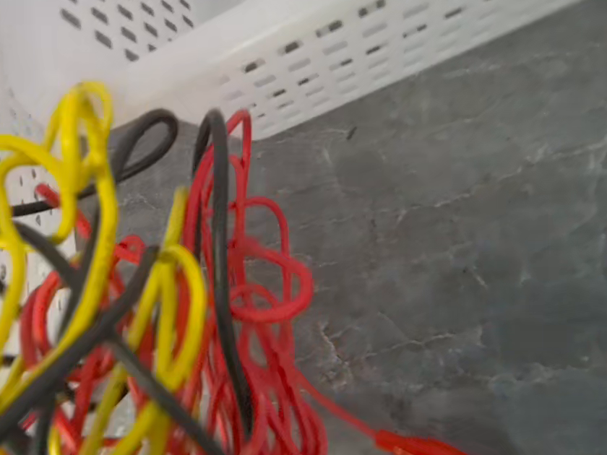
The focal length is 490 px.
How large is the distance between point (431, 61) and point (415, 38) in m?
0.026

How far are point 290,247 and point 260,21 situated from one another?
108 millimetres

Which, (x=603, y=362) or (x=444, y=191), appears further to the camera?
(x=444, y=191)

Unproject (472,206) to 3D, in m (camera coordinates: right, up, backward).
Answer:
(0.053, 0.007, -0.190)

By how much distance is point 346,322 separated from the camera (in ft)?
0.621

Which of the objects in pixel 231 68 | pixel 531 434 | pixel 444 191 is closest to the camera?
pixel 231 68

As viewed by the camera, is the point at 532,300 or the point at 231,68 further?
the point at 532,300

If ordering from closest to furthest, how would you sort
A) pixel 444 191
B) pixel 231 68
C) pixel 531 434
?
pixel 231 68, pixel 531 434, pixel 444 191

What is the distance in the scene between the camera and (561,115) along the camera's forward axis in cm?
19.2

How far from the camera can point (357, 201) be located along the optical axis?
0.200 metres

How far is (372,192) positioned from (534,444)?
0.291ft

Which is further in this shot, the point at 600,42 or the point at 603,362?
the point at 600,42

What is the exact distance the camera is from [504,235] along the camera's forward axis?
186 millimetres

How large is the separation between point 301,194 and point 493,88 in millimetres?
73

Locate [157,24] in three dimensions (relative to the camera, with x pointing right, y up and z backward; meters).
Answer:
(-0.061, 0.080, -0.196)

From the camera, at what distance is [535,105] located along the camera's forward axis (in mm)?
194

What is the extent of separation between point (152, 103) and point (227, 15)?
2.5cm

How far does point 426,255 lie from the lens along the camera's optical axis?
0.189 m

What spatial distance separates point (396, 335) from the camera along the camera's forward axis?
0.185 meters

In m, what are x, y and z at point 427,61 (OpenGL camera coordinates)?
(0.041, 0.057, -0.200)

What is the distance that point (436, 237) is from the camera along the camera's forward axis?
190 mm

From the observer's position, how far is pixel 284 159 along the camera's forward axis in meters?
0.213

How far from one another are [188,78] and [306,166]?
10.5 centimetres
